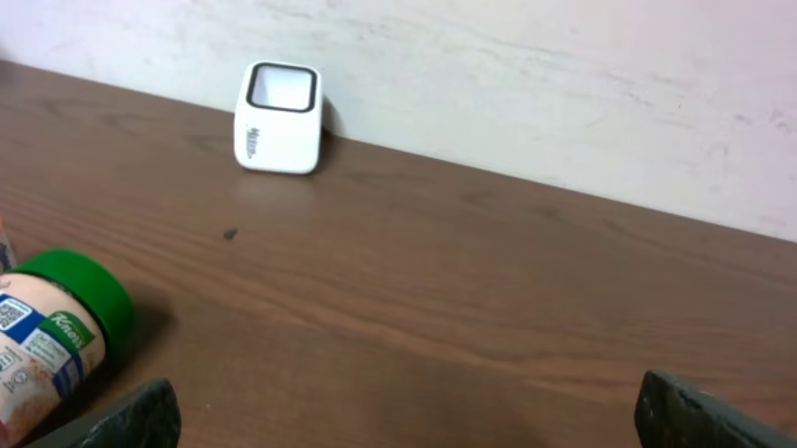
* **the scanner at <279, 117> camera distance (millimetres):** 470
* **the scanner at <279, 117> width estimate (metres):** 0.089
